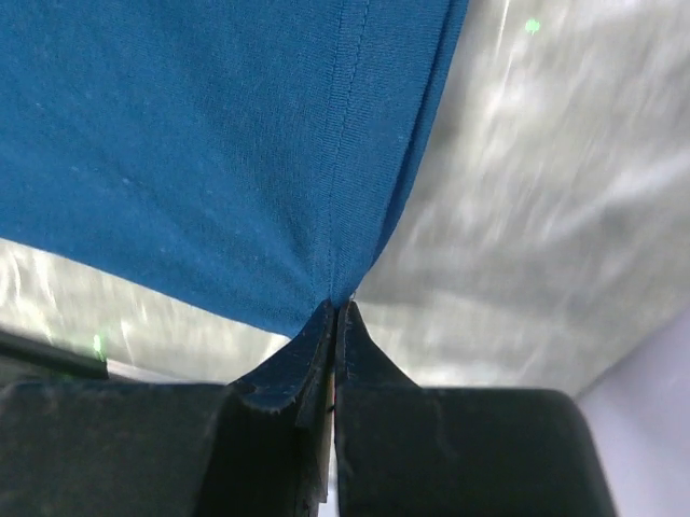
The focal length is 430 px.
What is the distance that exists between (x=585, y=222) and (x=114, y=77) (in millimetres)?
163

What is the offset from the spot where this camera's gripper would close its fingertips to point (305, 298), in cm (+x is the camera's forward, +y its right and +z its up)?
(1.7, -1.3, 0.2)

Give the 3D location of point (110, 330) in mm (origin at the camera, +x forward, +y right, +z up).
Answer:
(222, -128, -39)

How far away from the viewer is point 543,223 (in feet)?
0.481

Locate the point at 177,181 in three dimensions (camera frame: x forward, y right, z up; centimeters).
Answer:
(15.2, -6.3, 2.7)

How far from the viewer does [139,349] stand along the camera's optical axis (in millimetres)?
230

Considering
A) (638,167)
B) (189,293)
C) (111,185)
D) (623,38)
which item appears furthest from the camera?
(189,293)

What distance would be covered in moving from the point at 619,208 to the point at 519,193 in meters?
0.033

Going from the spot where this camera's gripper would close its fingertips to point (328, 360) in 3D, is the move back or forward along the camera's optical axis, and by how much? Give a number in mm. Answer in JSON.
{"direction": "back", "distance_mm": 55}

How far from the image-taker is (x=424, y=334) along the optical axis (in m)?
0.191

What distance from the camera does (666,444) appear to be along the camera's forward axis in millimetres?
186

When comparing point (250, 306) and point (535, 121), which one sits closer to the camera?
point (535, 121)

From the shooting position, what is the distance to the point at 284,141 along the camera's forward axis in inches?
5.44

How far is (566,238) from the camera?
0.149 m

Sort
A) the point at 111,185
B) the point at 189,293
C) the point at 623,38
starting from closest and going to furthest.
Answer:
1. the point at 623,38
2. the point at 111,185
3. the point at 189,293

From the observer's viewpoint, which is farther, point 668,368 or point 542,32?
point 668,368

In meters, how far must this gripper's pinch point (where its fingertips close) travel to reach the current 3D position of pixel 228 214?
0.053

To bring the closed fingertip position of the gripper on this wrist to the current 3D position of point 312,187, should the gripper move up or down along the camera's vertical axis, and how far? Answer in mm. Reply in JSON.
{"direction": "up", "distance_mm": 42}

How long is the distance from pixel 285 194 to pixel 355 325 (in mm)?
57

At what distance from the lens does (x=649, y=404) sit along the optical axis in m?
0.194

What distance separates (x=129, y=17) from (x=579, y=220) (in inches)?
6.11

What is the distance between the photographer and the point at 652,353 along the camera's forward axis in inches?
7.08

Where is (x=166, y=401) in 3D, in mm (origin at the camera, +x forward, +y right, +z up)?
(33, -15, -11)

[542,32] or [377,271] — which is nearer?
[542,32]

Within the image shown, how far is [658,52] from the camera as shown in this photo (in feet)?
0.359

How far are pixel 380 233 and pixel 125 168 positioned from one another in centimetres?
9.4
